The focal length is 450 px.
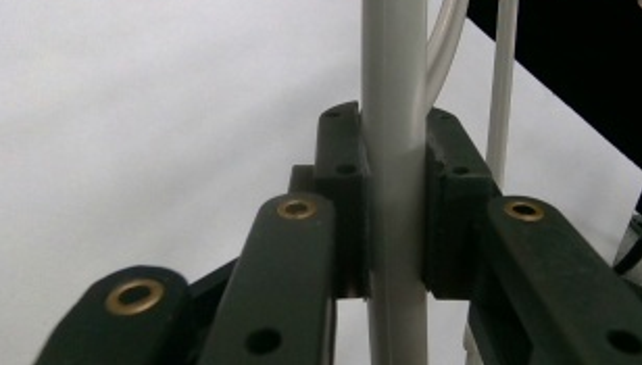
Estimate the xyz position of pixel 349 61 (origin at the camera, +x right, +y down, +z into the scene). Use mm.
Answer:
(24, -99, 371)

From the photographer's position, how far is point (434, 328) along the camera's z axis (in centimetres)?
26.5

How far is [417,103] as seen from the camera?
9.2cm

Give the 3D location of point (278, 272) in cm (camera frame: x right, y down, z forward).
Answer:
(-0.6, 1.3, 6.5)

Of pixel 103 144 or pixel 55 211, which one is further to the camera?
pixel 103 144

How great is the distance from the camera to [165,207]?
0.813ft

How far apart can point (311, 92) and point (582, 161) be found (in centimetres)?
27.6

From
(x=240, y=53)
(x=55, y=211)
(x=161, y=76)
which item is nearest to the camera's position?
(x=55, y=211)

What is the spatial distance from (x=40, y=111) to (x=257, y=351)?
25.0cm

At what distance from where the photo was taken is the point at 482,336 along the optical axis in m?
0.080

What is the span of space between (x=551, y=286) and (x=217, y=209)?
218mm

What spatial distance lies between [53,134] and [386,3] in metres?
0.222

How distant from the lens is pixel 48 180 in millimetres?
235

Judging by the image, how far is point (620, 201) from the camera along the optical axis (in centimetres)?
40.4

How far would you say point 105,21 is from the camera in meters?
0.303

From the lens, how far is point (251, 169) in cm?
28.1

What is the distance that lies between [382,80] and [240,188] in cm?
19.1

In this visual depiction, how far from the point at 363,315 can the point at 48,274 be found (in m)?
0.155

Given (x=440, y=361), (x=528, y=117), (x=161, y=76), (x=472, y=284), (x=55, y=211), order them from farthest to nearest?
(x=528, y=117) > (x=161, y=76) > (x=440, y=361) > (x=55, y=211) > (x=472, y=284)

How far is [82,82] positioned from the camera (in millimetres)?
272

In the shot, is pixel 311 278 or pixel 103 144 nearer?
pixel 311 278

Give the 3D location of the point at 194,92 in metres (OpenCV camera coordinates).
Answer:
(-0.080, -0.057, 0.297)
